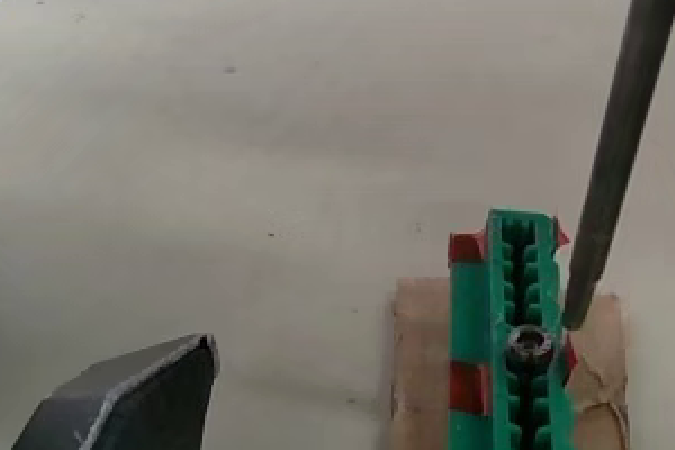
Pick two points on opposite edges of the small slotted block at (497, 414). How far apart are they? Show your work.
Real span ≈ 1.3 cm
Edges: (452, 419), (570, 408)
Apparent span = √((570 − 452)² + (419 − 408)²) = 119 px
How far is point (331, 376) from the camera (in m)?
0.109
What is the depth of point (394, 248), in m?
0.125
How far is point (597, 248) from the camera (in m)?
0.078
